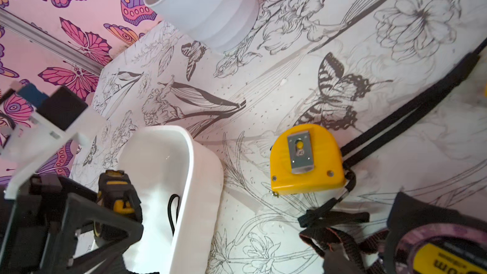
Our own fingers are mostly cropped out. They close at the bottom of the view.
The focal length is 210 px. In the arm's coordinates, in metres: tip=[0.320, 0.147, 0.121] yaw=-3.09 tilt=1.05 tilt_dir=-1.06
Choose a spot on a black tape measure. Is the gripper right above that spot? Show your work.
Black tape measure: at (455, 263)
Where the gripper would land: (306, 259)
Error right in the picture: about 0.083 m
Error up in the picture: about 0.002 m
Picture right, in the arm's axes = (cos(yaw), sin(yaw)) = (cos(-3.09), sin(-3.09)) = (-0.999, -0.052)
Picture up, in the arm's axes = (-sin(yaw), cos(yaw)) = (0.052, -0.999)
Move = error right * picture right + error up * picture up = 0.083 * (-0.999, -0.052) + 0.002 * (0.052, -0.999) = (-0.083, -0.006) m
Target = tip + move = (0.320, 0.147) + (-0.083, -0.006) = (0.237, 0.141) m
Distance to move = sqrt((-0.083)^2 + (-0.006)^2) = 0.083 m
Lined up (within 0.02 m)? 0.083 >= 0.02, so no
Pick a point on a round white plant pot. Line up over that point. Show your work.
Round white plant pot: at (209, 5)
Where the gripper would land: (306, 259)
Error right in the picture: about -0.045 m
Error up in the picture: about 0.243 m
Picture right, in the arm's axes = (cos(yaw), sin(yaw)) = (cos(-3.09), sin(-3.09)) = (-0.999, -0.052)
Picture up, in the arm's axes = (-sin(yaw), cos(yaw)) = (0.052, -0.999)
Move = error right * picture right + error up * picture up = -0.045 * (-0.999, -0.052) + 0.243 * (0.052, -0.999) = (0.058, -0.240) m
Target = tip + move = (0.320, 0.147) + (0.058, -0.240) = (0.378, -0.093) m
Distance to move = sqrt(0.058^2 + (-0.240)^2) = 0.247 m
Lined up before moving (within 0.02 m)? 0.247 >= 0.02, so no
